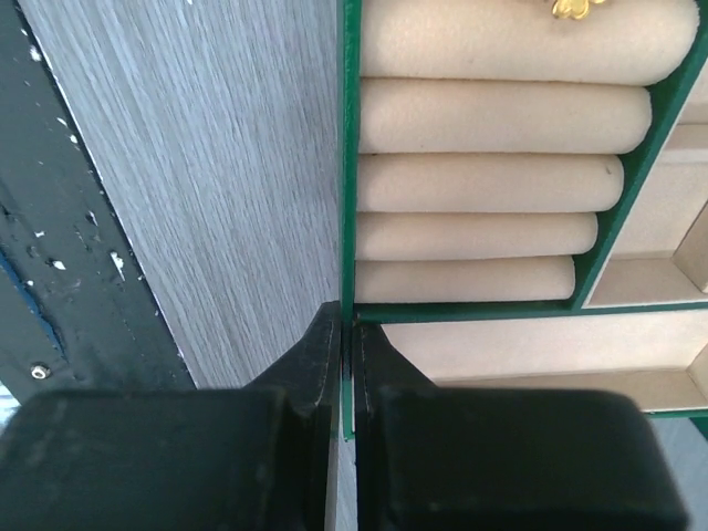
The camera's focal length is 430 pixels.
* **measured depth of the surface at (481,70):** 9.5 cm
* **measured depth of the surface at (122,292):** 21.6 cm
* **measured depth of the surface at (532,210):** 11.9 cm
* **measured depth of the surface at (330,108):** 16.9 cm
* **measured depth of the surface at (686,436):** 28.9 cm
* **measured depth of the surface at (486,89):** 10.0 cm
